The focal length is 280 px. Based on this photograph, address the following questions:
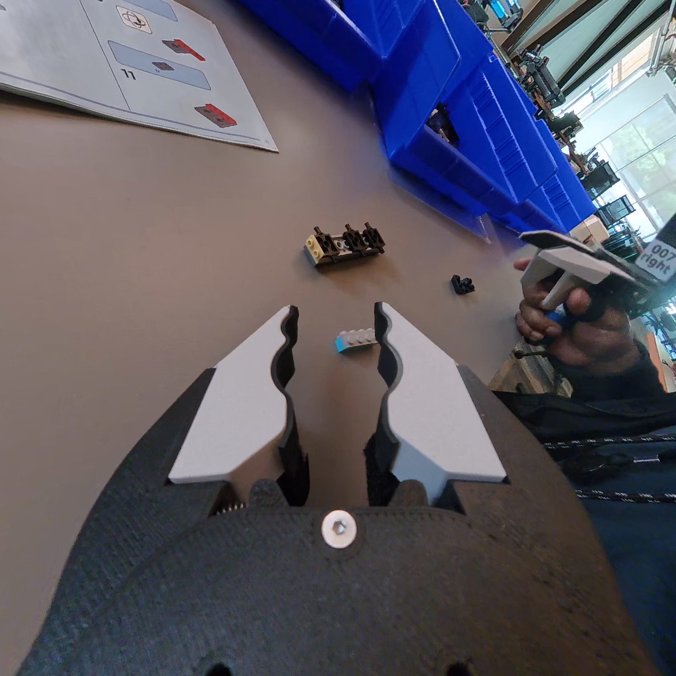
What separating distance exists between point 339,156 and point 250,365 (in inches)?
10.20

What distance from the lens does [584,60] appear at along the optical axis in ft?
15.453

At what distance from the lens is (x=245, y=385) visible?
8.6 centimetres

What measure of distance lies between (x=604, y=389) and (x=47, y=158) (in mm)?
519

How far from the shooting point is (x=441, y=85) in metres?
0.264

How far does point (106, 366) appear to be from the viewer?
11.2 cm

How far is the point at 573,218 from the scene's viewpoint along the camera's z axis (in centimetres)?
52.9

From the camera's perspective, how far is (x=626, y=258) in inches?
169.79

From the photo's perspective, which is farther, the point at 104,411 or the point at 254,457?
the point at 104,411

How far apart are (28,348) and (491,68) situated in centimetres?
66.2

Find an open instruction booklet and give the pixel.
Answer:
[120, 66]

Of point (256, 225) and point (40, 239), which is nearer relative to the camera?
point (40, 239)

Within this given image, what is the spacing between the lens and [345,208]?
0.247 metres

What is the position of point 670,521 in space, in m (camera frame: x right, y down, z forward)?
(0.226, 0.125, 0.193)

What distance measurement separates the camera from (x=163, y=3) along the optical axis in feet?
0.681

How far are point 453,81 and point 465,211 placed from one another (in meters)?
0.269

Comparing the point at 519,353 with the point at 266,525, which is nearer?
the point at 266,525

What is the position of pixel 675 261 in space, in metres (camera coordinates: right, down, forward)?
(0.341, -0.077, 0.287)
